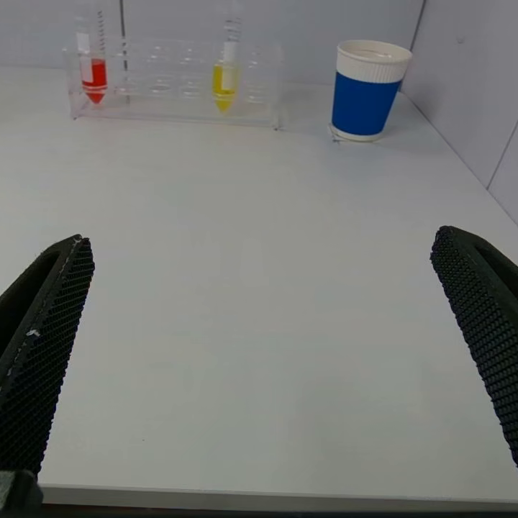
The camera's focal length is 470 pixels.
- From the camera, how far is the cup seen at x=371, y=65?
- Roughly 46.1 centimeters from the viewpoint.
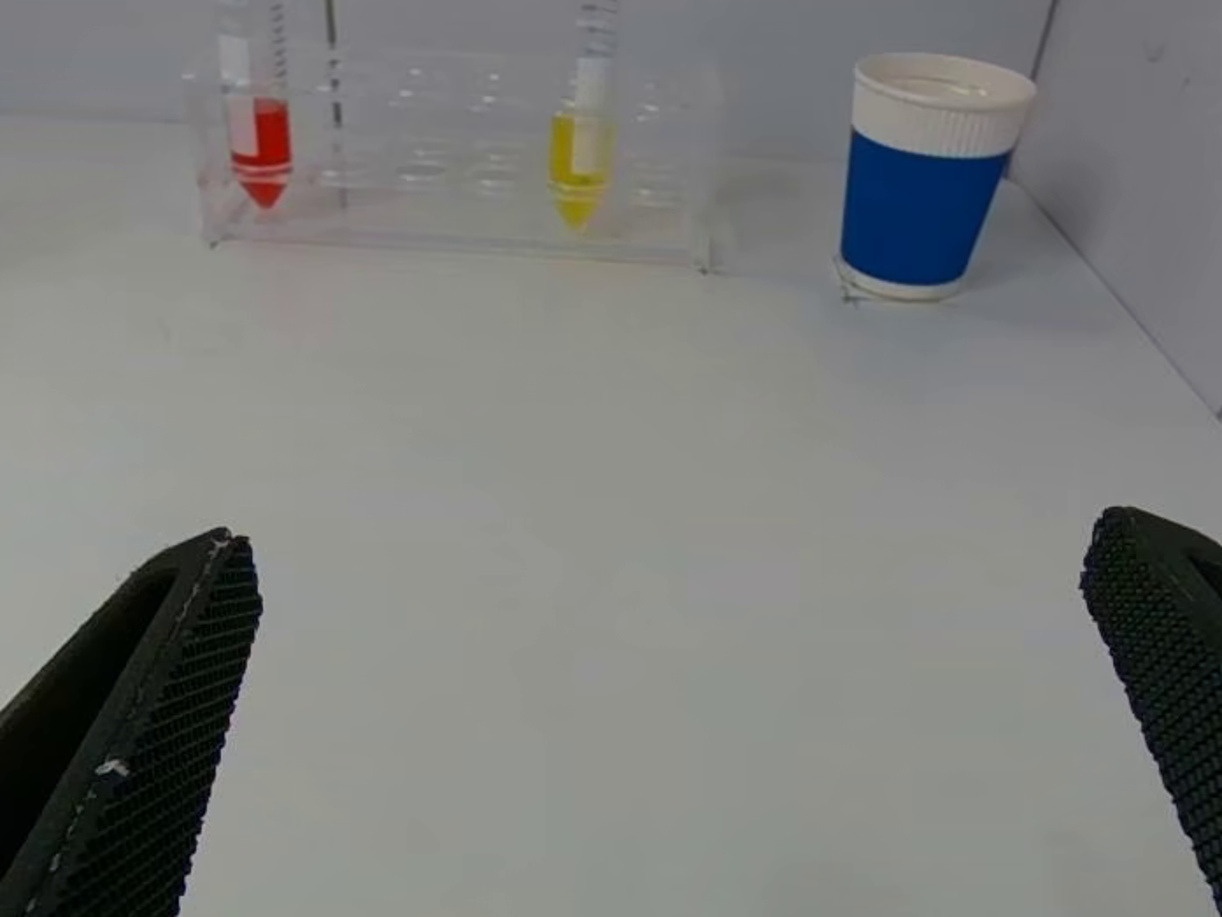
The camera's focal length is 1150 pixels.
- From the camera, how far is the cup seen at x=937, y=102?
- Roughly 45.9 centimeters from the viewpoint.
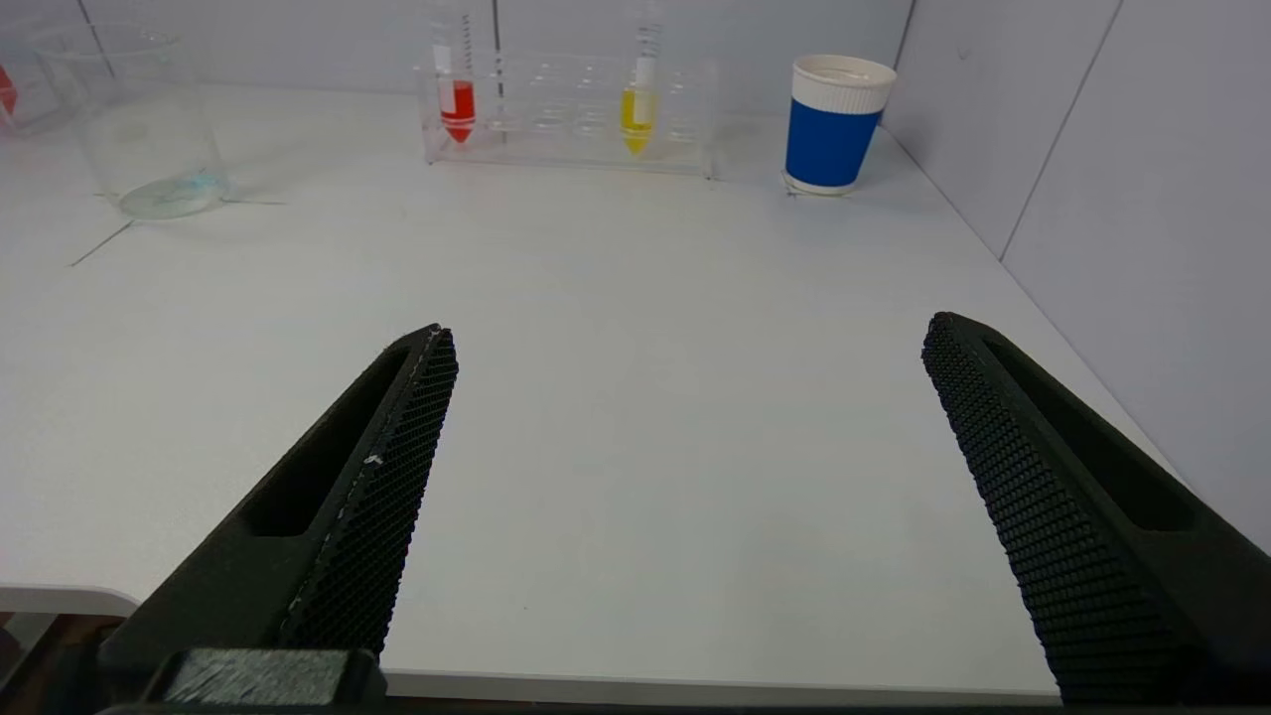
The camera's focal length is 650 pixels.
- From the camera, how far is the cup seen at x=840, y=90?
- Roughly 46.1 centimeters from the viewpoint.
